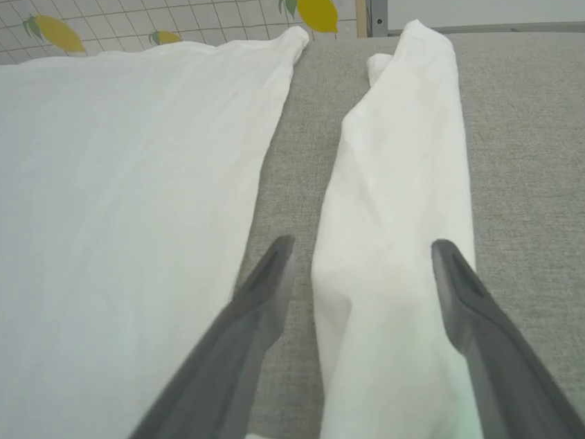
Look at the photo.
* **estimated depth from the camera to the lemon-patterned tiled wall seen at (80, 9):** 78.9 cm
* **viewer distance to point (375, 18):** 82.7 cm
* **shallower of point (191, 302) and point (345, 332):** point (345, 332)
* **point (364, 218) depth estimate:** 13.9 cm
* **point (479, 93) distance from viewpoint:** 19.5 cm
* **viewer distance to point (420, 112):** 18.2 cm
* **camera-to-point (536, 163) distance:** 15.2 cm
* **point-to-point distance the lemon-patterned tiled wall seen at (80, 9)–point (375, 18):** 65.9 cm
